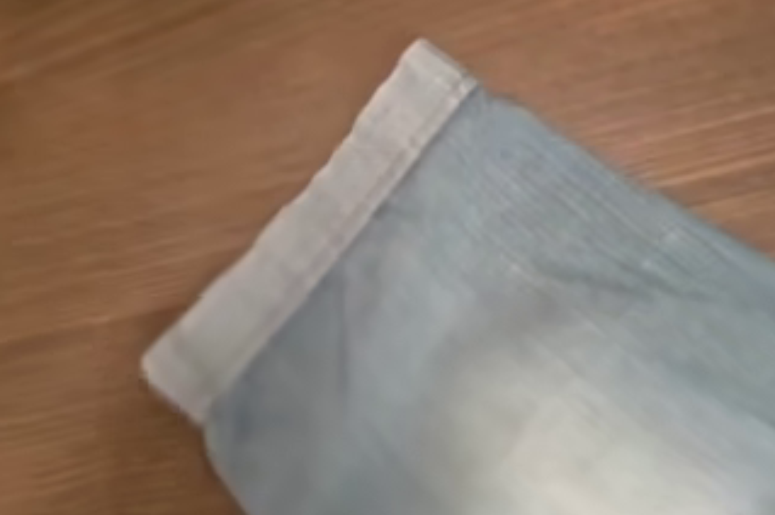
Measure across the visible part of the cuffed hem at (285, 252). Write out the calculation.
Physical size ≈ 19.8 cm
Opposite edges: (166, 396), (448, 59)
Size in pixels = sqrt((448 - 166)^2 + (396 - 59)^2) = 439 px
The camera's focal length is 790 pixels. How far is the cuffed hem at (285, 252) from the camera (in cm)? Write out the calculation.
Distance from the camera = focal length * physical size / size in pixels = 790 * 19.8 / 439 = 35.6 cm
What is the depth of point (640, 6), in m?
0.365
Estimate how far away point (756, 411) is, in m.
0.337
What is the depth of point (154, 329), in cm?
35.0
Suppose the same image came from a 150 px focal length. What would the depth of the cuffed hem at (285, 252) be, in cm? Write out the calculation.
Distance from the camera = focal length * physical size / size in pixels = 150 * 19.8 / 439 = 6.8 cm
